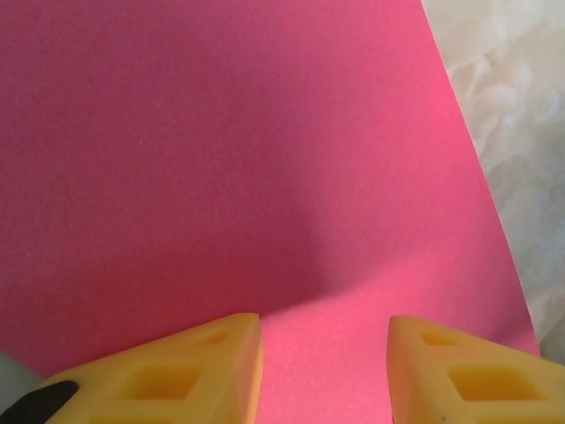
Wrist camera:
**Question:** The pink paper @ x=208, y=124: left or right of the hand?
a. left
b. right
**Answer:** a. left

